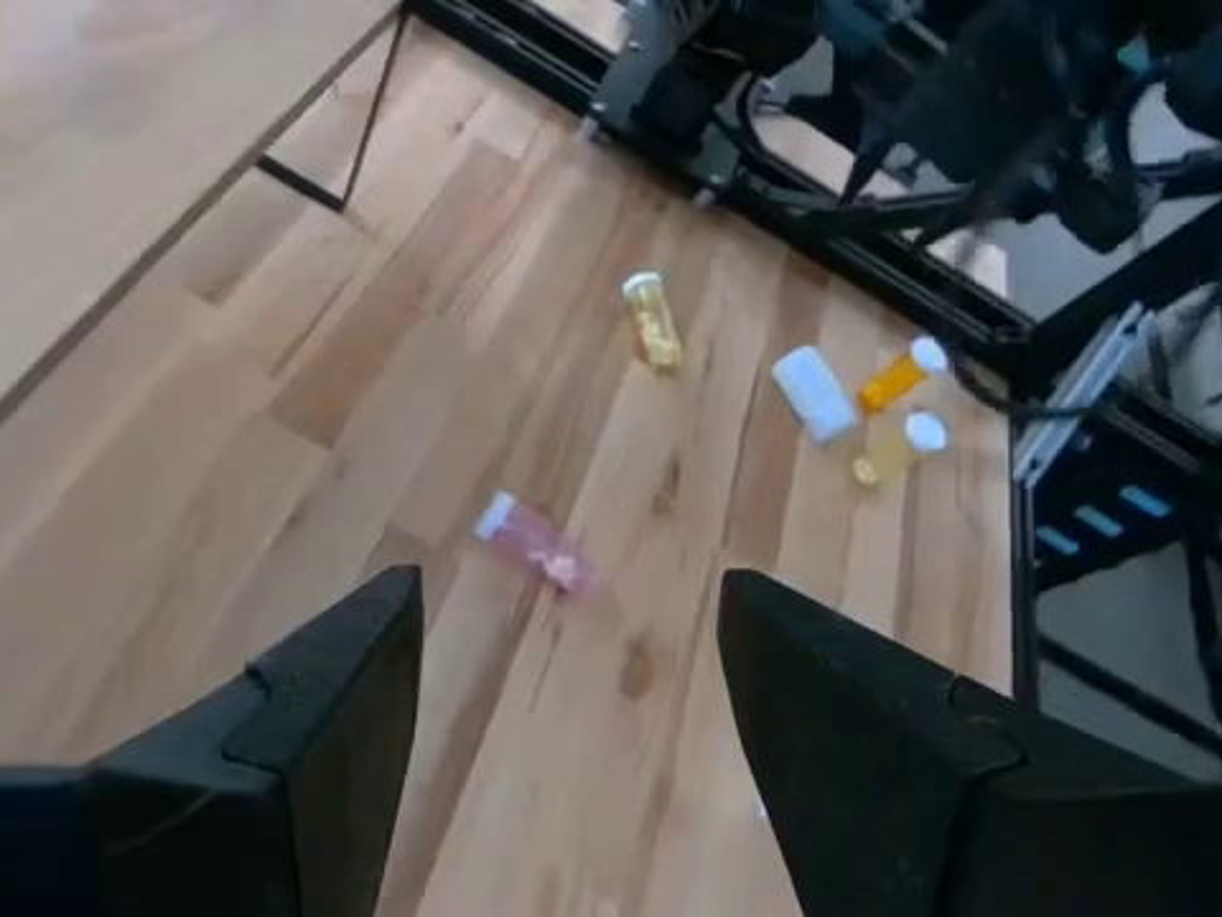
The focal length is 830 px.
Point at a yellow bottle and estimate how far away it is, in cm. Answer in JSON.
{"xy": [645, 289], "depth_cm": 55.3}
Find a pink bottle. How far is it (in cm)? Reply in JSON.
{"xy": [515, 526], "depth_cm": 44.2}
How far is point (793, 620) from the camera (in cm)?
8.8
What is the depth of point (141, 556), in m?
0.37
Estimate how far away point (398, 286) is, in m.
0.50
